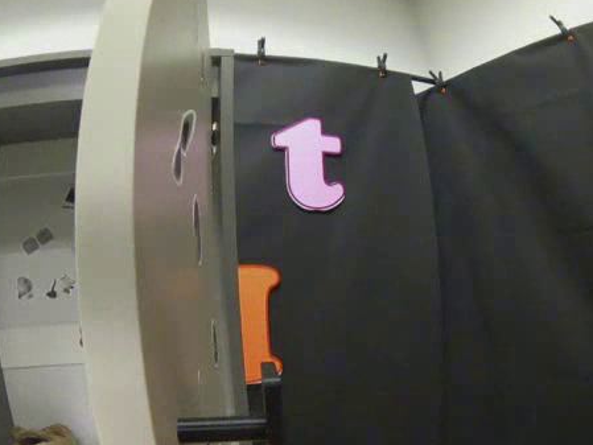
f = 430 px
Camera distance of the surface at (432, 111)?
113.0 cm.
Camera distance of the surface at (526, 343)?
82.1 cm.
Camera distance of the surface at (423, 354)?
98.0 cm.
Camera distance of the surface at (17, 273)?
63.1 cm.
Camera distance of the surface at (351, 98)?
108.4 cm.
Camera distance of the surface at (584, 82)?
72.6 cm.
